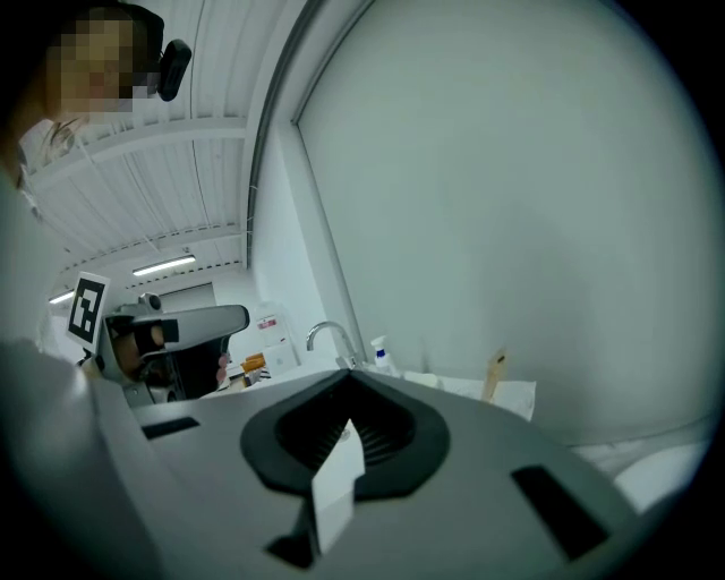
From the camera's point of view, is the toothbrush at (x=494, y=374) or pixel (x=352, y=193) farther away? I'd go with pixel (x=352, y=193).
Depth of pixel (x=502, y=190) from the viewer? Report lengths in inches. I'd estimate 12.1 in.
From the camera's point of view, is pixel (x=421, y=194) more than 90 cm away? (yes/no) No.
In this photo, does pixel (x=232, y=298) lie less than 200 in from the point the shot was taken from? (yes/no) Yes.
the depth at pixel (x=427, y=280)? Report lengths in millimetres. Roughly 537 mm.
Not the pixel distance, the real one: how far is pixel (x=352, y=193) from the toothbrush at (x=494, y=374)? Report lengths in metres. About 0.810 m, straight-line.
